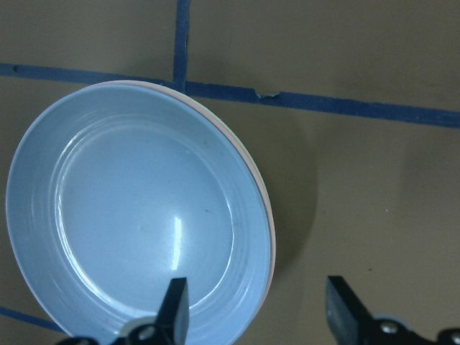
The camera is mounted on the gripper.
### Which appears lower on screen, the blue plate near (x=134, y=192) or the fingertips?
the fingertips

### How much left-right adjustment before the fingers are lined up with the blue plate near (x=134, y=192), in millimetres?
87 mm left

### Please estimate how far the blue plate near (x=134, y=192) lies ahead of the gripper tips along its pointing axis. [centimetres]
10.3 cm

